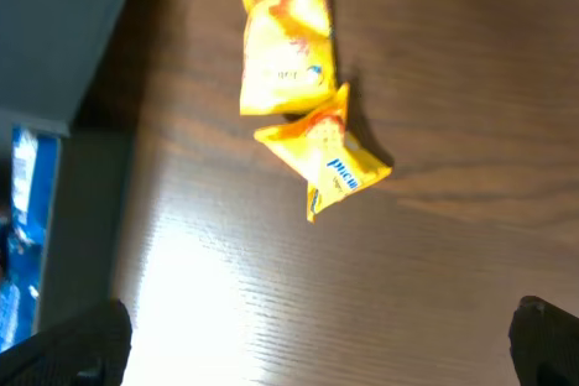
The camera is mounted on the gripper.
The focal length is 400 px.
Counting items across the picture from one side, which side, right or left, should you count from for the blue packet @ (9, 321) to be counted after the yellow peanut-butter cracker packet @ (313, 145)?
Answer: right
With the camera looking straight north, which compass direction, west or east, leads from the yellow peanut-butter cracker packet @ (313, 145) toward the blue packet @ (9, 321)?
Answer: west
